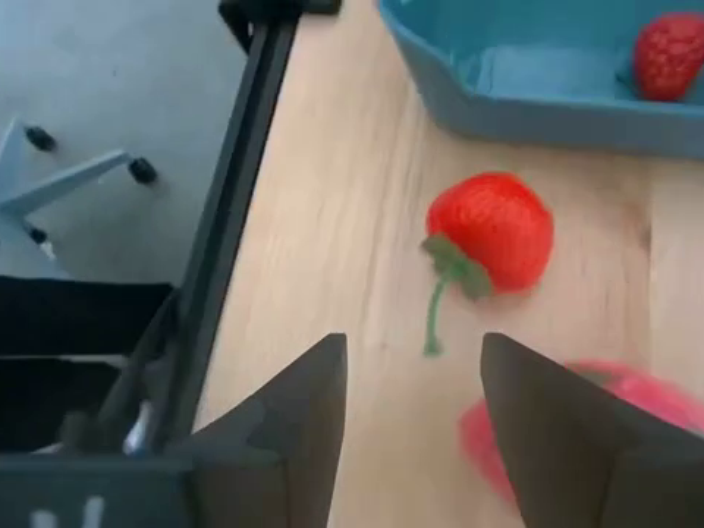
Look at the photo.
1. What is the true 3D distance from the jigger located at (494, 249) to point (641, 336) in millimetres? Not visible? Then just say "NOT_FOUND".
NOT_FOUND
2. Depth of the green stem from the viewer in millimetres? Not visible? Then just say "NOT_FOUND".
165
3. Quick one: point (343, 346) or point (505, 282), which is farther out from the camera?
point (505, 282)
4. Distance of point (436, 170) from the lens in millimetres?
182
